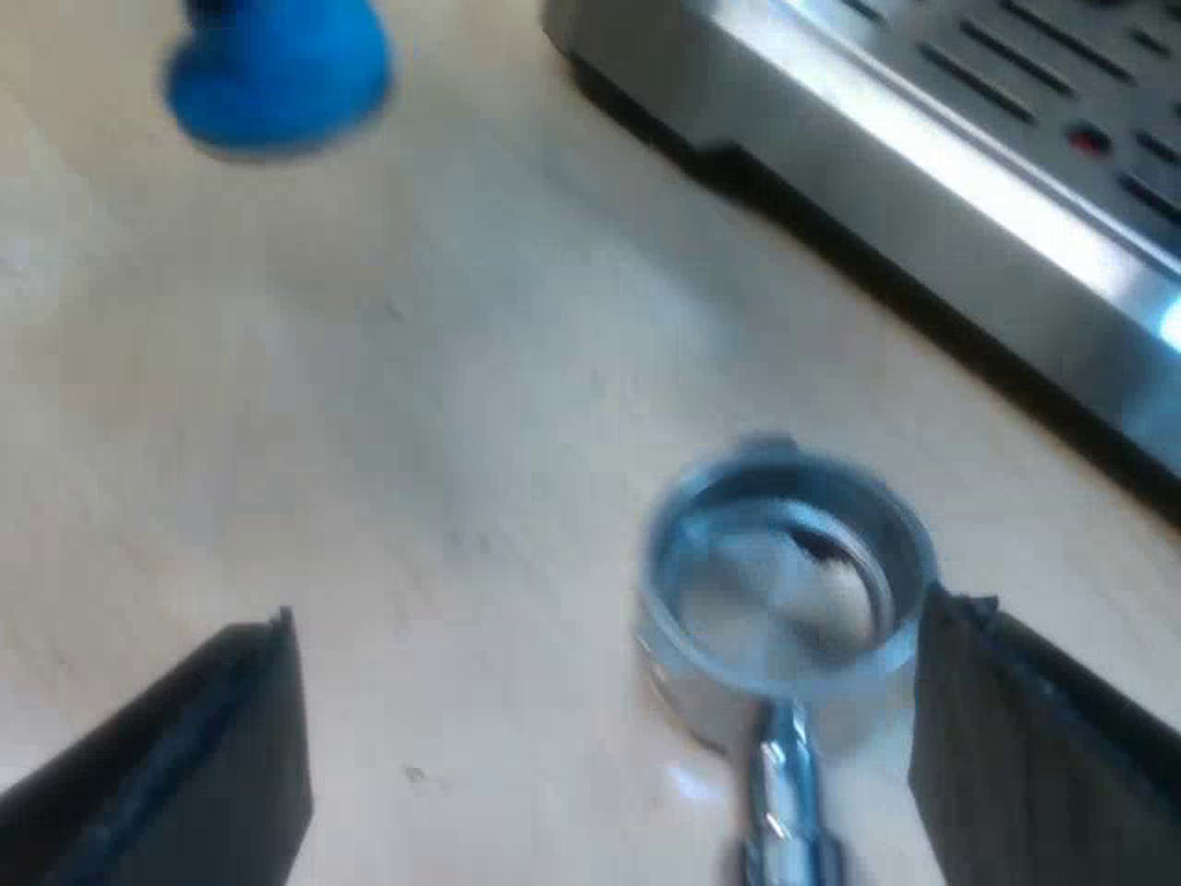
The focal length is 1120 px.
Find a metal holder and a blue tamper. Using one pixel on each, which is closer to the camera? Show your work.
Metal holder: pixel (785, 580), depth ≈ 26.6 cm
Blue tamper: pixel (277, 74), depth ≈ 23.8 cm
Depths: 23.8 < 26.6
Closer: blue tamper
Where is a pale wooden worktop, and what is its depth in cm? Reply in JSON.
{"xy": [408, 405], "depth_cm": 29.1}
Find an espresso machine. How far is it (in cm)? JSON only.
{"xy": [923, 130], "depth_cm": 27.3}
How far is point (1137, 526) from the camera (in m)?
0.28
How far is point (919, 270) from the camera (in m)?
0.28
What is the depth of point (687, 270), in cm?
31.8
